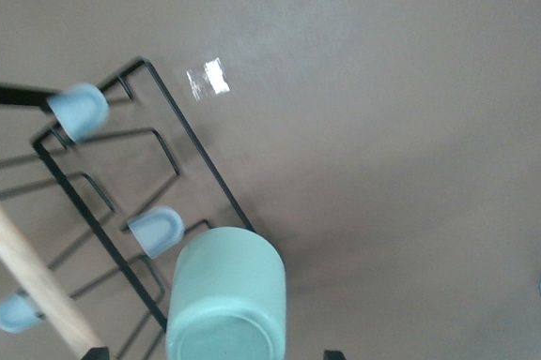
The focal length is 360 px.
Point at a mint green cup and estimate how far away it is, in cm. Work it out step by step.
Position in the image: (225, 332)
Opposite edges: (169, 313), (285, 313)
Apparent span = 285 - 169 = 116 px
Real span: about 6.2 cm
Distance from the camera = focal length * real span / apparent span = 360 * 6.2 / 116 = 19.2 cm
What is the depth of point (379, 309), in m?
0.339
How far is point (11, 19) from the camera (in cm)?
30.4
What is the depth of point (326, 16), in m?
0.275
